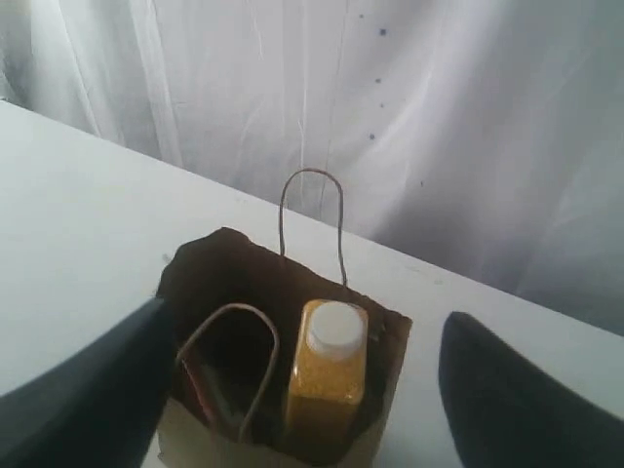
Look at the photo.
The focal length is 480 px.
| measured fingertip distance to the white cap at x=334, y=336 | 9 in |
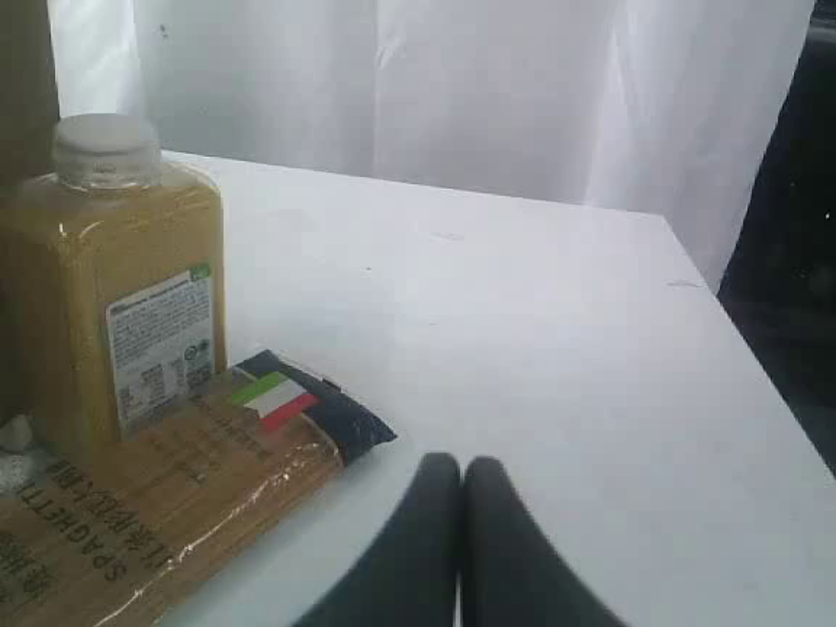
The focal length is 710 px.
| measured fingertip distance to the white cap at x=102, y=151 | 10 in |
